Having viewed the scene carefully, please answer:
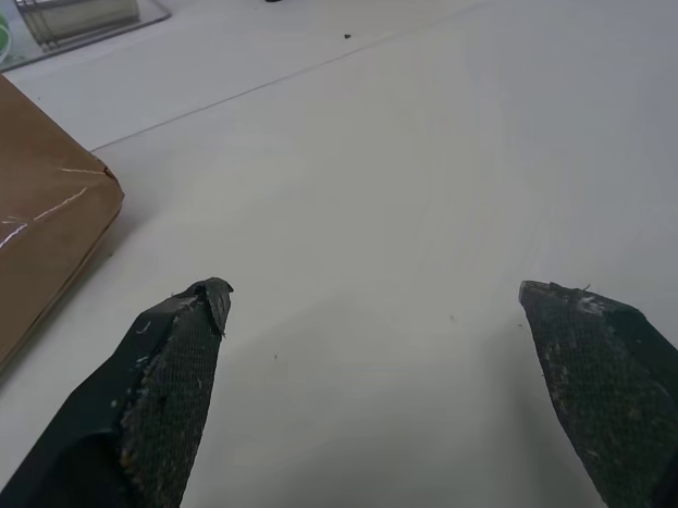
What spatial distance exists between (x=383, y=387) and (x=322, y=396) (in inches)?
0.64

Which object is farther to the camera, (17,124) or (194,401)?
(17,124)

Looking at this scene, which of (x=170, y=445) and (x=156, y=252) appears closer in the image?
(x=170, y=445)

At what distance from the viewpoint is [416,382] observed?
114 mm

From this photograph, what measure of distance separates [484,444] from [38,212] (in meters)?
0.159

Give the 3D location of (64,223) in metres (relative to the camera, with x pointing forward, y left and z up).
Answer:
(0.155, 0.099, 0.011)

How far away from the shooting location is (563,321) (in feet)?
0.273

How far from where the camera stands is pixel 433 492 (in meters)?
0.093

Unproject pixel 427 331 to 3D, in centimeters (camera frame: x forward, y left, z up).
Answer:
(12.5, -2.6, -2.3)

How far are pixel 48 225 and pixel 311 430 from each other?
119mm

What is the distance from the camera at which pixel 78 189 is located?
16.0 centimetres

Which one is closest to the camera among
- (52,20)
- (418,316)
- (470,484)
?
(470,484)

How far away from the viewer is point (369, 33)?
302mm

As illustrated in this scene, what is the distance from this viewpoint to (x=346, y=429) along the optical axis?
0.106 meters

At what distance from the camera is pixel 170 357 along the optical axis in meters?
0.070

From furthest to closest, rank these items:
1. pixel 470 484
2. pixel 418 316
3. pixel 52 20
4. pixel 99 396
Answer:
pixel 52 20 > pixel 418 316 > pixel 470 484 > pixel 99 396

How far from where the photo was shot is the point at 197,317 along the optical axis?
0.084 meters

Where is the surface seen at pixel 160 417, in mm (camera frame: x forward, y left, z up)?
(66, 27, -25)

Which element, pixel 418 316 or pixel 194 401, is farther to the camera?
pixel 418 316

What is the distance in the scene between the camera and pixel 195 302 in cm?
8.6

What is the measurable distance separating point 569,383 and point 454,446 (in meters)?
0.033

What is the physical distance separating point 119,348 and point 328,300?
0.247ft

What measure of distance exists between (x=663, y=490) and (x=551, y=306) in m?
0.037
